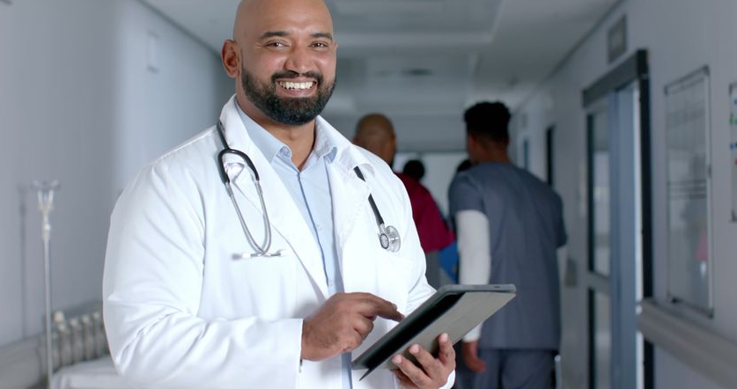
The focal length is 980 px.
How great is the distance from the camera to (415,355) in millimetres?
1556

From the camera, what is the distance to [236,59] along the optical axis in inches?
68.2

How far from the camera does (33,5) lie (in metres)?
3.77

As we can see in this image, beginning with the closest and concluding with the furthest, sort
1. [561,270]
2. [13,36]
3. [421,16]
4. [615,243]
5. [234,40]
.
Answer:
1. [234,40]
2. [13,36]
3. [615,243]
4. [421,16]
5. [561,270]

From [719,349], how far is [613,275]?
84.9 inches

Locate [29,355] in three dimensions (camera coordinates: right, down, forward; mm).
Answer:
(-1204, 571, 3485)

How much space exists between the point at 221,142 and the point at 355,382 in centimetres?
47

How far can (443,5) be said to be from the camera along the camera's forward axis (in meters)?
5.95

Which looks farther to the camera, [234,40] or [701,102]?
[701,102]

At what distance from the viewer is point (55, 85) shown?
4016 millimetres

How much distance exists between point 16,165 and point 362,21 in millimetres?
3320

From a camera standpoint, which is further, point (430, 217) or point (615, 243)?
point (615, 243)

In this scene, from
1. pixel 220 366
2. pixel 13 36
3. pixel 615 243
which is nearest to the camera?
pixel 220 366

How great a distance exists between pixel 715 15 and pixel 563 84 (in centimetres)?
437

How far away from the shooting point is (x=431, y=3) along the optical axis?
5.87 m

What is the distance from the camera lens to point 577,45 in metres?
6.92

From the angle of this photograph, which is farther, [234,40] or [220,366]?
[234,40]

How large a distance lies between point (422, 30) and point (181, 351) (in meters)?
5.60

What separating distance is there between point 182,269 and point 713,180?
2.47 m

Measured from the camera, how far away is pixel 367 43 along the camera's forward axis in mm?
7208

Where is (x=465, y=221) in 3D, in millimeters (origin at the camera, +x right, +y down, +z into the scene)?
(370, 102, 3760)

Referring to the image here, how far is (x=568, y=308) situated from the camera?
25.5 ft

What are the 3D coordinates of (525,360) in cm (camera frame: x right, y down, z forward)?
(62, 65, 388)
